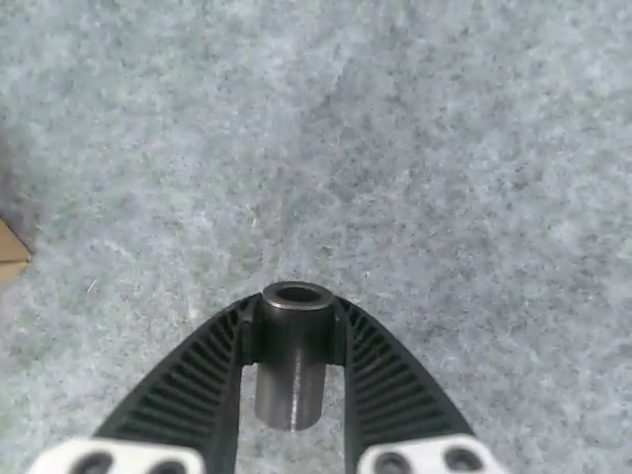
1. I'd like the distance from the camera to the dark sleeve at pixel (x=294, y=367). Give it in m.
Roughly 0.116 m
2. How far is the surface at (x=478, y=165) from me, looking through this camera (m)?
Roughly 0.145 m
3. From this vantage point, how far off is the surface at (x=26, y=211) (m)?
Roughly 0.159 m
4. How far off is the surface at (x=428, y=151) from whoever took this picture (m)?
Roughly 0.146 m
